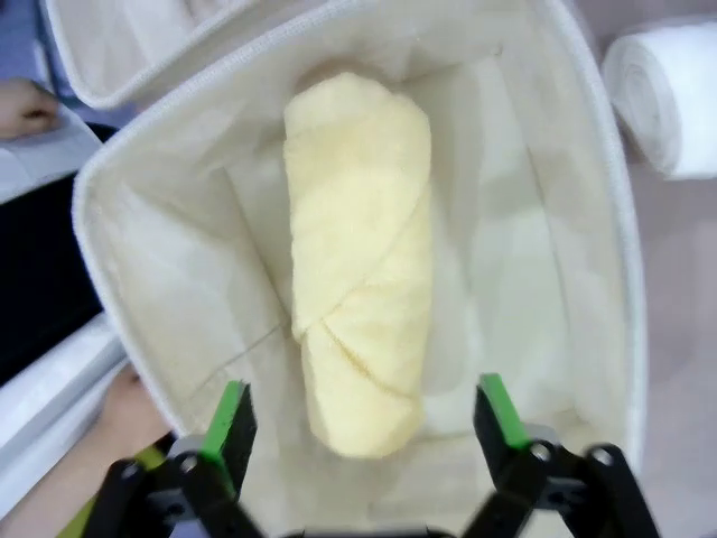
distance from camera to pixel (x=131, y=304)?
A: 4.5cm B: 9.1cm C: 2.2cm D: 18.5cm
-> D
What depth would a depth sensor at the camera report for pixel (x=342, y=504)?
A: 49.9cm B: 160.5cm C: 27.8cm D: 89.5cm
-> C
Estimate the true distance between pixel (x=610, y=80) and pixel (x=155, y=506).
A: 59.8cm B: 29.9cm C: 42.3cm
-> B
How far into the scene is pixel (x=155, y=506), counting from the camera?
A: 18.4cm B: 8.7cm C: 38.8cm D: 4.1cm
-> B
